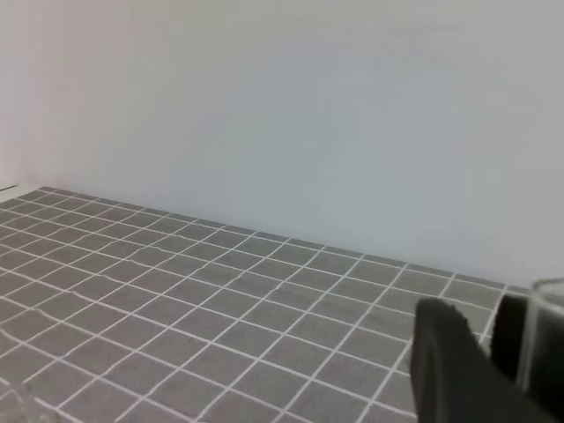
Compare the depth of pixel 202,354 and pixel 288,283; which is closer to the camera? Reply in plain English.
That would be pixel 202,354.

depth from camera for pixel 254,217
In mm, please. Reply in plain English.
Estimated at 665 millimetres.

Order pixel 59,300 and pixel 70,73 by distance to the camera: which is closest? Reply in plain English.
Pixel 59,300, it seems.

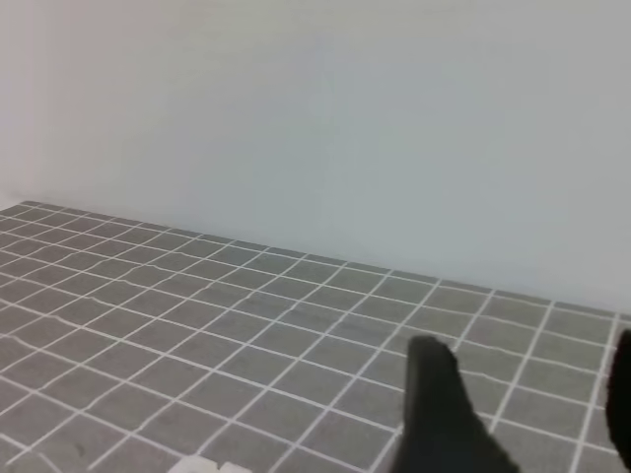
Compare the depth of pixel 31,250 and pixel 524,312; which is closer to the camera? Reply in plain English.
That would be pixel 524,312.

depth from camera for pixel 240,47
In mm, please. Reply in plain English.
Estimated at 583 millimetres.

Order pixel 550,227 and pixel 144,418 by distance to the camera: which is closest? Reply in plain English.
Pixel 144,418, it seems.

